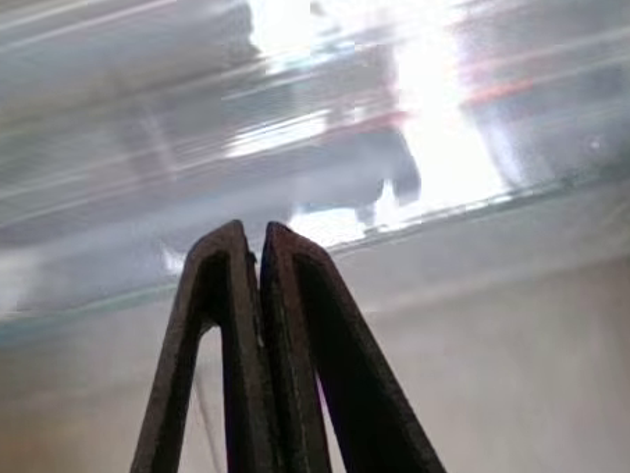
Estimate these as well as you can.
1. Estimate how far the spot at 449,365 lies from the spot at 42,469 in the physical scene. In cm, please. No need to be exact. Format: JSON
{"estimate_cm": 48}
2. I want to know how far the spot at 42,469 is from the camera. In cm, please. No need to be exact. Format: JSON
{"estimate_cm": 100}
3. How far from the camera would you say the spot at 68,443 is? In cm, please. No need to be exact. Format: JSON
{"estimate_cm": 101}
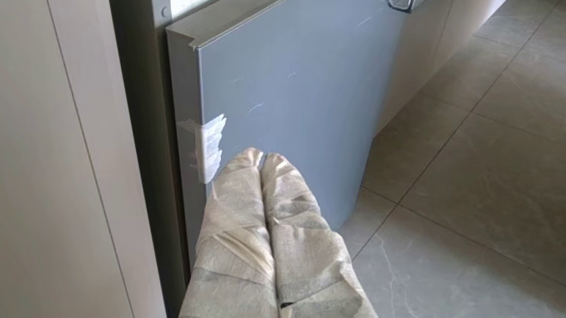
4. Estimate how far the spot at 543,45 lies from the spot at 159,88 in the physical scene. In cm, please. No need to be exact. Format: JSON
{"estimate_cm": 208}
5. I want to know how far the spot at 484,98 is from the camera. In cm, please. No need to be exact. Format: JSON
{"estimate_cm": 189}
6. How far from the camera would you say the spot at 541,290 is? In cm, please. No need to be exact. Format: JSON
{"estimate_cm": 127}
